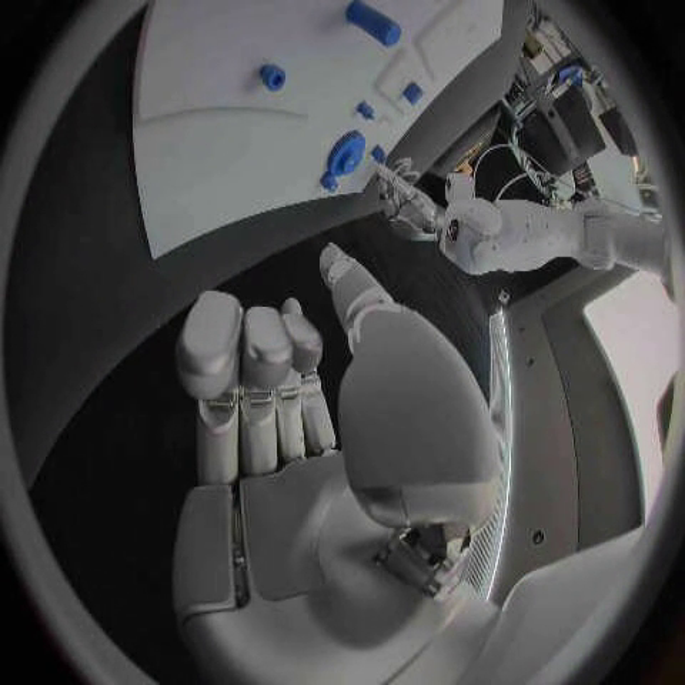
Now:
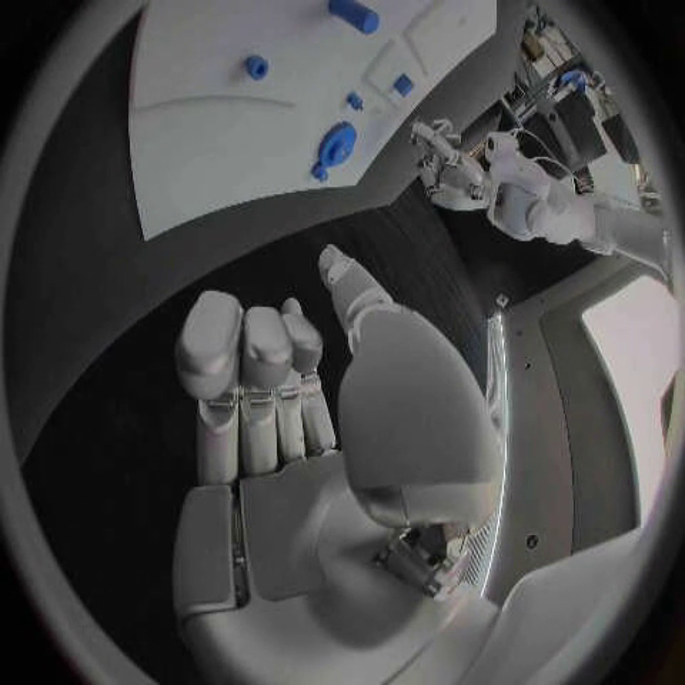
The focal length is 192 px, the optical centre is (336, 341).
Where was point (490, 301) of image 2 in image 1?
[492, 298]
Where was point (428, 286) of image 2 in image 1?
[431, 286]
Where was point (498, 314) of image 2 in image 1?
[500, 311]
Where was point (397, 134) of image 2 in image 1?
[403, 141]
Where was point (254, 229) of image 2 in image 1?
[263, 240]
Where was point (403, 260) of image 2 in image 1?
[405, 261]
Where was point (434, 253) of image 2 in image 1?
[436, 252]
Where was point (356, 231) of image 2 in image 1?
[358, 234]
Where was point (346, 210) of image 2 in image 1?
[351, 216]
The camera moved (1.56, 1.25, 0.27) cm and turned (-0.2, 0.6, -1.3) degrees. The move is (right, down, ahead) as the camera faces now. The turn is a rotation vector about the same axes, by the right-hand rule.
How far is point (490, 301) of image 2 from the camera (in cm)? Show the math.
Same point in image 1: (492, 298)
Lens distortion: too large to triangulate
Estimated depth ≈ 235.9 cm
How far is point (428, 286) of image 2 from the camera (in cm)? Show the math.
Same point in image 1: (431, 286)
Lens distortion: too large to triangulate
Estimated depth ≈ 143.1 cm
